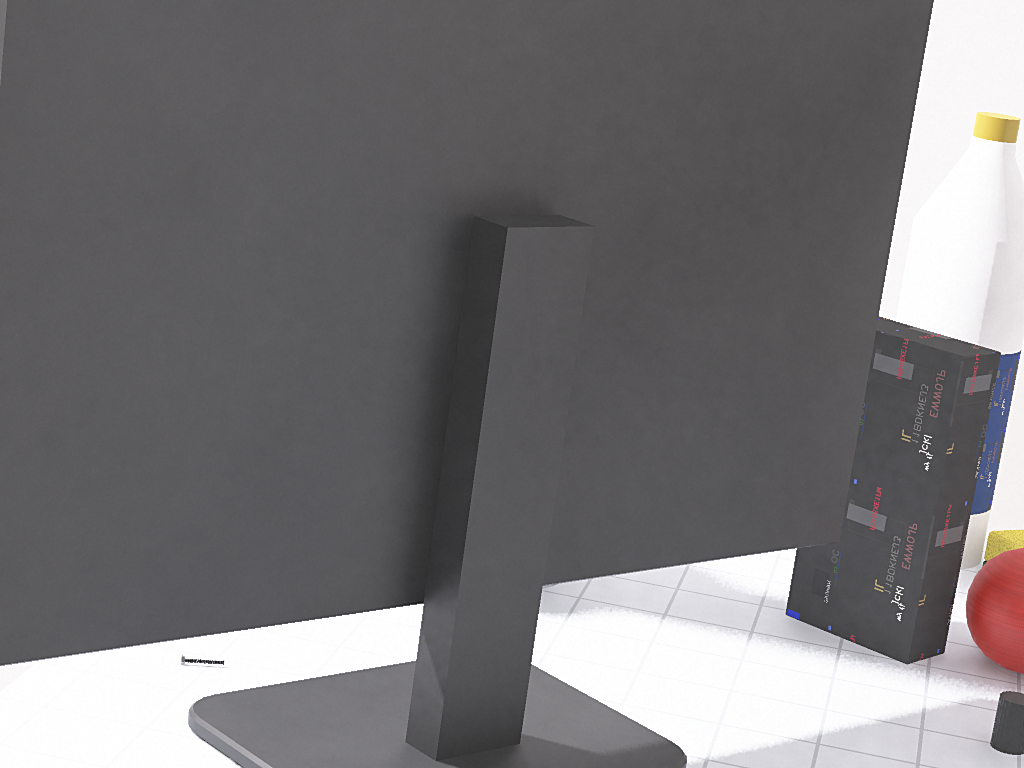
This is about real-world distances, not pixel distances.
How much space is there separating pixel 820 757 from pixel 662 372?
0.742ft

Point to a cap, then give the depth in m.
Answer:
[1009, 724], 1.296 m

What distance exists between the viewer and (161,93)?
0.99 meters

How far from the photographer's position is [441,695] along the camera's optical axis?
1.15 metres

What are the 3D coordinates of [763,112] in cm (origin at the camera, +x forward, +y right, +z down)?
(122.3, 13.1, -14.2)

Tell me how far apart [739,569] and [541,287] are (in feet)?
1.62

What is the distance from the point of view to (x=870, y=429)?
142.4cm

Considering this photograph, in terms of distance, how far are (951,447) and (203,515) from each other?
0.52 meters

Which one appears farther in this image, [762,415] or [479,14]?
[762,415]

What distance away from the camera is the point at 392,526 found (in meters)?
1.14

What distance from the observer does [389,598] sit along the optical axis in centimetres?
114.6

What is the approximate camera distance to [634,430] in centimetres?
122.5

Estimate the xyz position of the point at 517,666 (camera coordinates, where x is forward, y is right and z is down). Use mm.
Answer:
(1178, 3, 142)

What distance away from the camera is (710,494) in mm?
1278

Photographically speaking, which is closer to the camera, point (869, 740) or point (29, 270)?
point (29, 270)

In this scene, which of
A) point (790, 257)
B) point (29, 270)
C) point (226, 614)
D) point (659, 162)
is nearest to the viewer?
point (29, 270)

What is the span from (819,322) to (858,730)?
228mm

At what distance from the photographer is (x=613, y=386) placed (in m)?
1.21
